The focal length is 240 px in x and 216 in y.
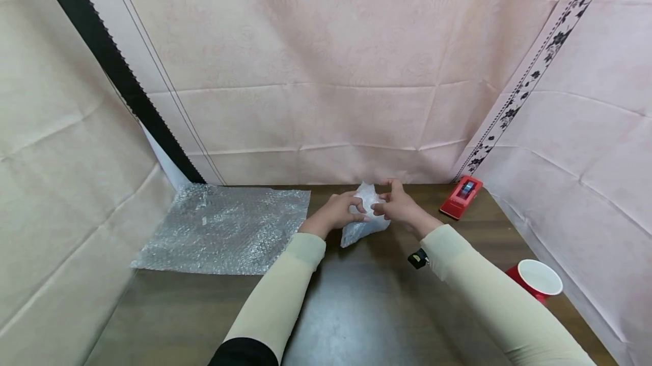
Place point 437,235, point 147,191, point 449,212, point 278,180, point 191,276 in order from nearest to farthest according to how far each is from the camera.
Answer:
point 437,235
point 191,276
point 147,191
point 449,212
point 278,180

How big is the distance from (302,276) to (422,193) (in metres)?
0.556

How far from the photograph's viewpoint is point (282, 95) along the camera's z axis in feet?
1.869

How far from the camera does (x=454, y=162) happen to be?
75.2 centimetres

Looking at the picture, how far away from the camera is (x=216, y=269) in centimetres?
57.6

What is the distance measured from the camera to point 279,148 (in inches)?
26.50

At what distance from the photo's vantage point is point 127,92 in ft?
1.677

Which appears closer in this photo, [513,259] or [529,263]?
[529,263]

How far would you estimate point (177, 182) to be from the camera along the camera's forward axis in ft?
2.375

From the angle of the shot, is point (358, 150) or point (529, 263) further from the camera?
point (358, 150)

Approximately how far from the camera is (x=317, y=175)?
2.534 ft

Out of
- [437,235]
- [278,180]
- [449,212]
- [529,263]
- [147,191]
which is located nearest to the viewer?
[437,235]

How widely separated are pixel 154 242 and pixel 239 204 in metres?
0.231

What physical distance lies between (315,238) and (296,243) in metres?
0.037

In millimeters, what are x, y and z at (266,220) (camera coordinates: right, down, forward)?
(-172, 116, 679)

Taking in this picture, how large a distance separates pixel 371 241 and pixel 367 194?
13.9cm

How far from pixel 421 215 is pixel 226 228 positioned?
1.653ft

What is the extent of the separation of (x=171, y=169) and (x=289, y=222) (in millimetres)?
379

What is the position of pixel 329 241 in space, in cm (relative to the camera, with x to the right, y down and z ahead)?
(0.5, 17.4, 64.5)

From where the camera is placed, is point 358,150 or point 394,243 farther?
point 358,150

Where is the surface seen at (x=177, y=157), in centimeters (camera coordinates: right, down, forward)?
(-41.7, -7.7, 66.8)

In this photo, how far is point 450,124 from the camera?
672 millimetres

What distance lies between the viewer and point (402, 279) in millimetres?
574
